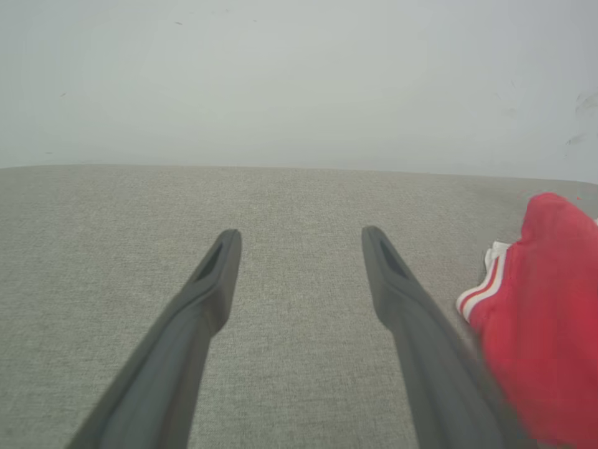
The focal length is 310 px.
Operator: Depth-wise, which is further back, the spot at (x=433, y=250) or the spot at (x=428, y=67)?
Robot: the spot at (x=428, y=67)
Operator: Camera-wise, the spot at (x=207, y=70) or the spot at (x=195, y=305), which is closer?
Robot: the spot at (x=195, y=305)
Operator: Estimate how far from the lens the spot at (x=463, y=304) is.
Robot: approx. 24.6 cm
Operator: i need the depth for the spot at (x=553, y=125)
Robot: approx. 63.4 cm
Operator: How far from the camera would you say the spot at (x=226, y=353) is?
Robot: approx. 21.3 cm
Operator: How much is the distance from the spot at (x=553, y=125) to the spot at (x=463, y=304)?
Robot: approx. 65.2 cm
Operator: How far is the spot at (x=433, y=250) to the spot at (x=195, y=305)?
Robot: approx. 28.3 cm
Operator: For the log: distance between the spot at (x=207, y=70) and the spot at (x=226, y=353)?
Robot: approx. 48.0 cm
